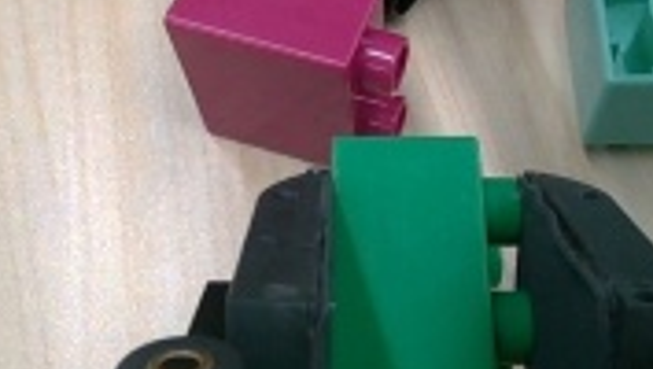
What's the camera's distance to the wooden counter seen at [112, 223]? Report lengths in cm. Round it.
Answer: 14 cm
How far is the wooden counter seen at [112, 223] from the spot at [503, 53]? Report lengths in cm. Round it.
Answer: 8 cm
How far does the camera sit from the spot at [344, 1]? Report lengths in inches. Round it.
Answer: 5 in
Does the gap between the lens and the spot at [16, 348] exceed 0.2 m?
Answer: no
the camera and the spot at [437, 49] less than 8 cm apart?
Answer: no
